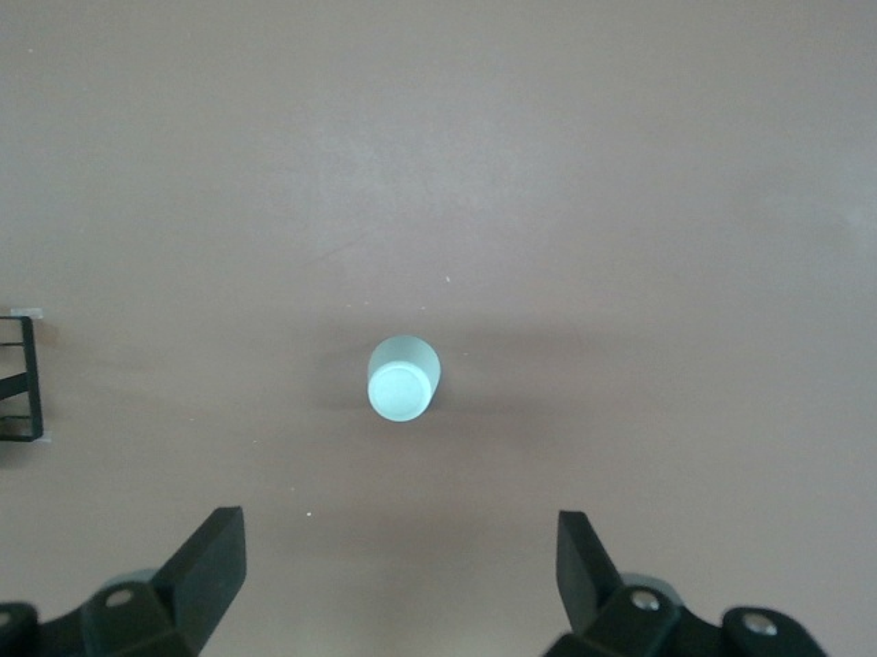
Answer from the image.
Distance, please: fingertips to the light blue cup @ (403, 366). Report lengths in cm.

30.9

